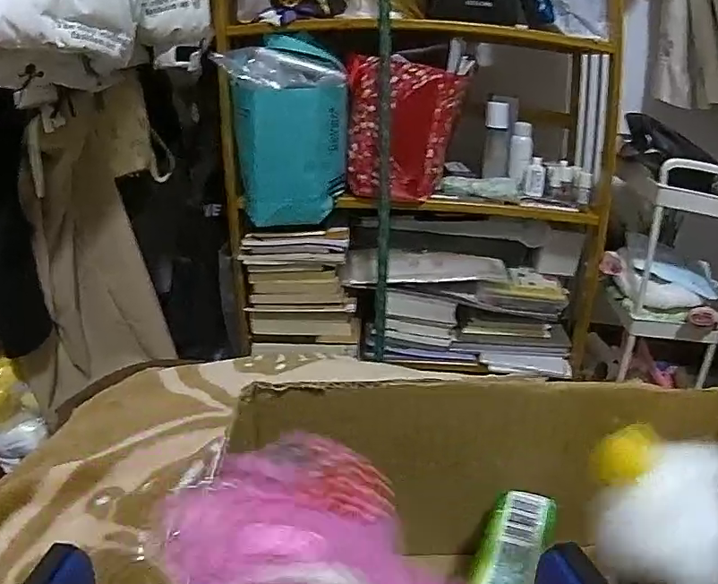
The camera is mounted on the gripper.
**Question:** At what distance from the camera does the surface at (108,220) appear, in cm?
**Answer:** 88.6cm

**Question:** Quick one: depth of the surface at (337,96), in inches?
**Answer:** 34.6in

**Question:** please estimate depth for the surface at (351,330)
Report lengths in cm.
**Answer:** 106.4cm

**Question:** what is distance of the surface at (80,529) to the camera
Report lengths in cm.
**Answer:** 28.8cm

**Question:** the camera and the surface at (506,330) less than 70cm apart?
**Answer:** Nope

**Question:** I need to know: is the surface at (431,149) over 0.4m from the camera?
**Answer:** Yep

